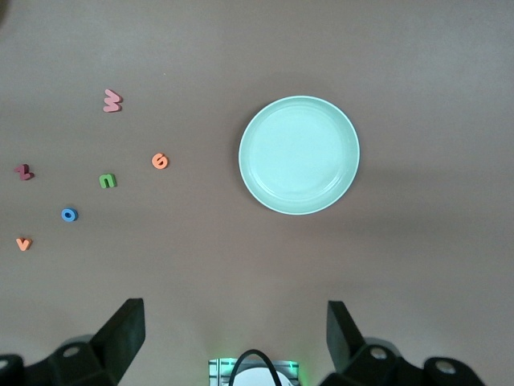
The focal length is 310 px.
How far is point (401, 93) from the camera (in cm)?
50.5
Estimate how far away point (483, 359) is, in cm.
66.9
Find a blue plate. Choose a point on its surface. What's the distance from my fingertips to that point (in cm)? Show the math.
Where the fingertips would meet: at (238, 307), depth ≈ 16.4 cm
Blue plate: at (299, 149), depth ≈ 52.8 cm
Ahead = object depth - fingertip depth = 52.8 - 16.4 = 36.4 cm
Right of the fingertips ≈ 7.9 cm
Down from the fingertips ≈ -13.6 cm
Total distance = √(ahead² + right² + down²) = √(36.4² + 7.9² + (-13.6)²) = 39.7 cm
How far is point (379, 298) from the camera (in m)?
0.623
